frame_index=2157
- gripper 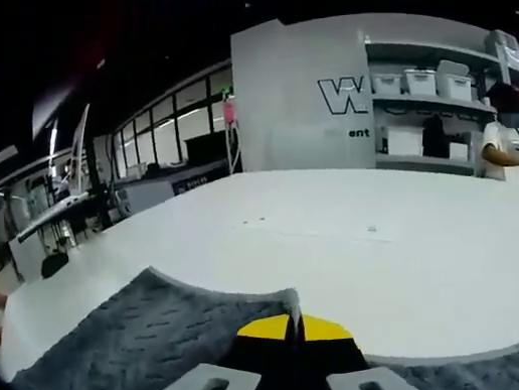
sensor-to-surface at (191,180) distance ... 2.24 metres.
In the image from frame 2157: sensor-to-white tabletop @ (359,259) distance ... 0.22 metres.
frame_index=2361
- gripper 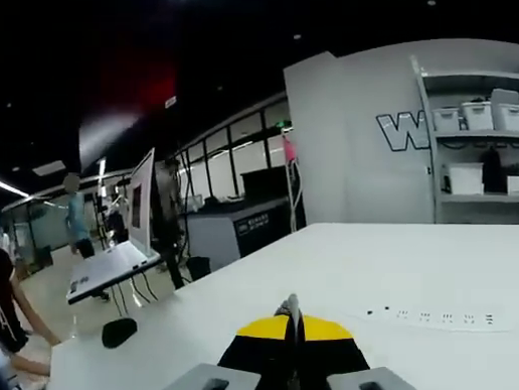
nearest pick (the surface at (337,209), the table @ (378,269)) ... The table @ (378,269).
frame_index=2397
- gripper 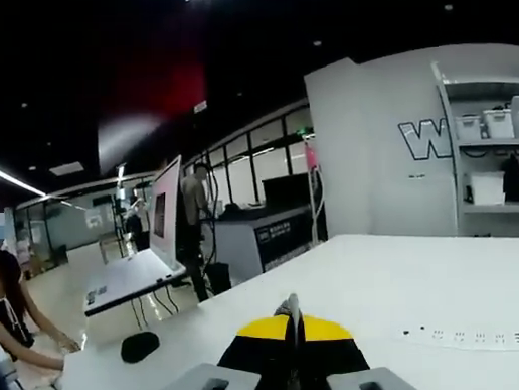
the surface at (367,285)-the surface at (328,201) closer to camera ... The surface at (367,285).
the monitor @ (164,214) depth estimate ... 0.50 metres.
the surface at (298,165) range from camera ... 3.57 metres.
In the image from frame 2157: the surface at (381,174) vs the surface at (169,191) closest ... The surface at (381,174).
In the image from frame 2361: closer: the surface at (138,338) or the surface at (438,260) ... The surface at (138,338).
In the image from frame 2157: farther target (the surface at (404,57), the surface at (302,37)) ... The surface at (302,37).
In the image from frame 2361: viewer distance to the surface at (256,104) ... 3.64 metres.
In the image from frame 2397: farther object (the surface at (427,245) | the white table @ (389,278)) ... The surface at (427,245).
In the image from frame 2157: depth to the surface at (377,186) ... 0.52 metres.
